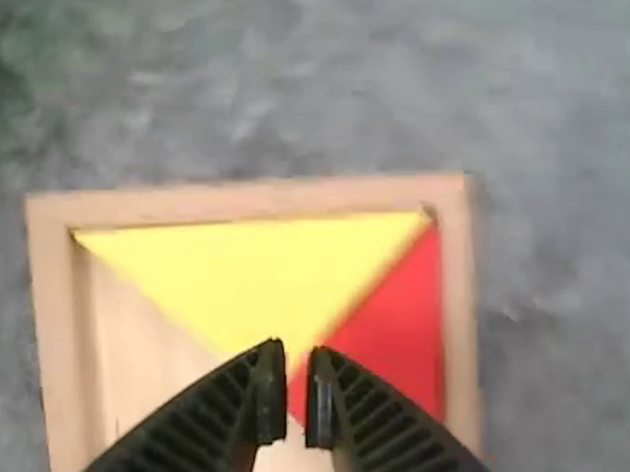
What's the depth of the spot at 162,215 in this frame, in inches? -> 7.4
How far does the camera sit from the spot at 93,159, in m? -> 0.195
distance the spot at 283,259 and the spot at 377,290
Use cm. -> 3.0
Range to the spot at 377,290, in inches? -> 7.7
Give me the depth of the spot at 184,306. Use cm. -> 18.6
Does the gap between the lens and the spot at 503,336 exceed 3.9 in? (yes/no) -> yes
